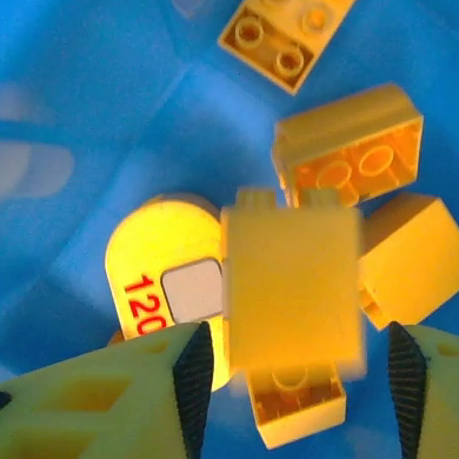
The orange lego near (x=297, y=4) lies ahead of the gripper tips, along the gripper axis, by 100 mm.
